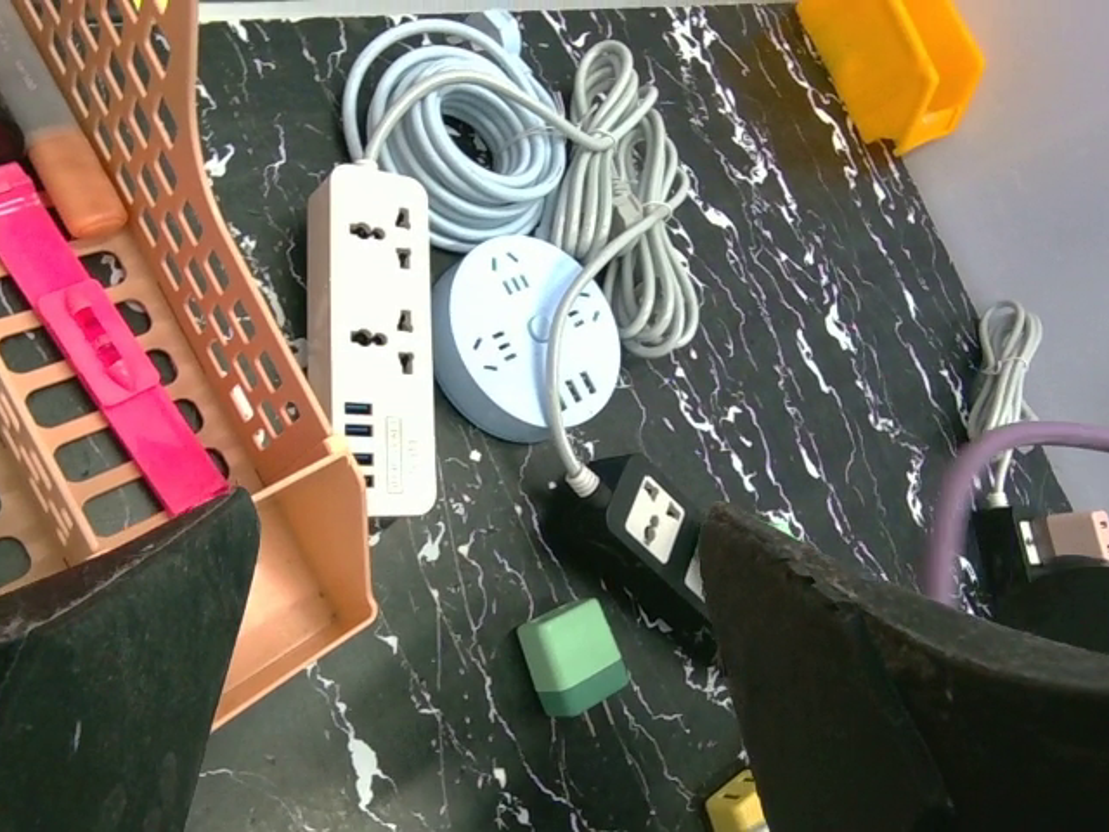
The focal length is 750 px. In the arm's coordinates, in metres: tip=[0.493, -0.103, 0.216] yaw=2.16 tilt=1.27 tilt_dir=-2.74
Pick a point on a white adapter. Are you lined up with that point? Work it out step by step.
White adapter: at (366, 203)
Where the gripper would land, going straight down: (232, 602)
Offset right in the image ≈ 0.028 m
Offset up in the image ≈ 0.173 m
Image right, in the arm's axes = (cos(yaw), sin(yaw)) = (cos(2.16), sin(2.16)) = (-0.556, 0.831)
Image up, in the arm's axes = (-sin(yaw), cos(yaw)) = (-0.831, -0.556)
Move = offset right · image right + offset up · image up = 0.028 · (-0.556, 0.831) + 0.173 · (-0.831, -0.556) = (-0.159, -0.073) m
Goal = tip + move = (0.493, -0.103) + (-0.159, -0.073) = (0.334, -0.176) m
Distance to move = √((-0.159)² + (-0.073)²) = 0.175 m
Lined up (within 0.02 m)? 0.175 ≥ 0.02, so no
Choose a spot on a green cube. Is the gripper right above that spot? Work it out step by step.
Green cube: at (570, 650)
Where the gripper would land, going straight down: (232, 602)
Offset right in the image ≈ 0.153 m
Offset up in the image ≈ -0.016 m
Image right, in the arm's axes = (cos(yaw), sin(yaw)) = (cos(2.16), sin(2.16)) = (-0.556, 0.831)
Image up, in the arm's axes = (-sin(yaw), cos(yaw)) = (-0.831, -0.556)
Move = offset right · image right + offset up · image up = 0.153 · (-0.556, 0.831) + (-0.016) · (-0.831, -0.556) = (-0.072, 0.136) m
Goal = tip + move = (0.493, -0.103) + (-0.072, 0.136) = (0.421, 0.033) m
Distance to move = √((-0.072)² + 0.136²) = 0.154 m
Lined up (within 0.02 m)? 0.154 ≥ 0.02, so no
